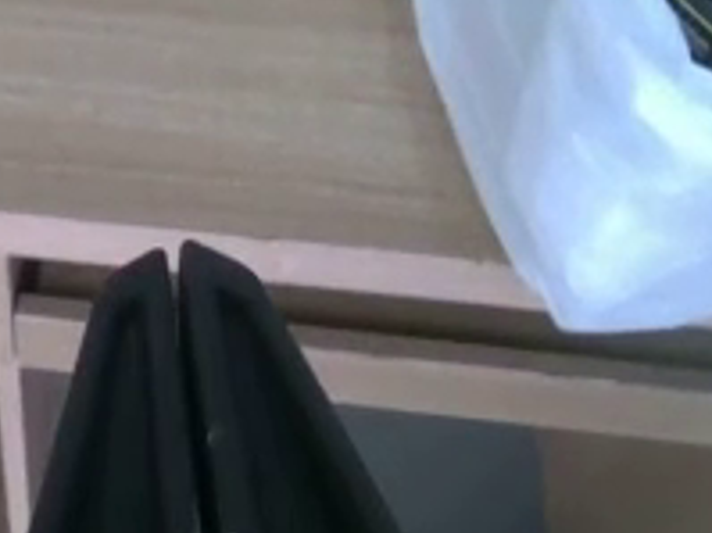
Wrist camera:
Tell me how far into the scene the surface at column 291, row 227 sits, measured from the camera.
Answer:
47.5 centimeters.
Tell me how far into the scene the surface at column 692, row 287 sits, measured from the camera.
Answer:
46.9 centimeters.
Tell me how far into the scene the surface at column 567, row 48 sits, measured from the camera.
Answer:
42.0 centimeters.
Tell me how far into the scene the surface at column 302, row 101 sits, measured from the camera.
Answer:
51.8 centimeters.
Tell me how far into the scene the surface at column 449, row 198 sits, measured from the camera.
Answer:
50.1 centimeters.
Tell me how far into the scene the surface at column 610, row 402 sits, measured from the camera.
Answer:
59.1 centimeters.
